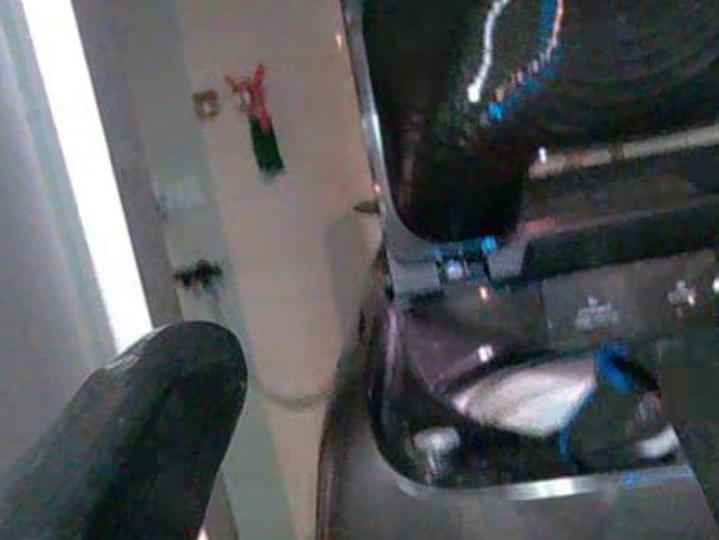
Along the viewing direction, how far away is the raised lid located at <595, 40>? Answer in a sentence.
The depth of the raised lid located at <595, 40> is 578 mm.

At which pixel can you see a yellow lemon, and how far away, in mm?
I can't tell, because I don't see any yellow lemon.

